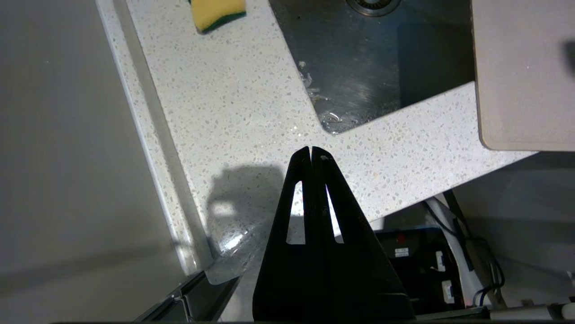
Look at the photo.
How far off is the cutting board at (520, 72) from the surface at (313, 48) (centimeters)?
As the crow flies, the surface at (313, 48) to the cutting board at (520, 72) is 35.9cm.
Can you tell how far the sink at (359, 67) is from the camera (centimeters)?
The picture puts the sink at (359, 67) at a depth of 57.3cm.
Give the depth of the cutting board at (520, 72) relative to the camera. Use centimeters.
The distance between the lens and the cutting board at (520, 72) is 32.4cm.
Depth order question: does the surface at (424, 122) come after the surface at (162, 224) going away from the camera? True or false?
true
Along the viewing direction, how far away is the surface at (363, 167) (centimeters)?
From where the picture was taken, the surface at (363, 167) is about 31.2cm away.
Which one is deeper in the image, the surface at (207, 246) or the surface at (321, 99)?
When the surface at (321, 99) and the surface at (207, 246) are compared by camera distance, the farther is the surface at (321, 99).
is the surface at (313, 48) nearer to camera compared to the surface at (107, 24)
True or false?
false
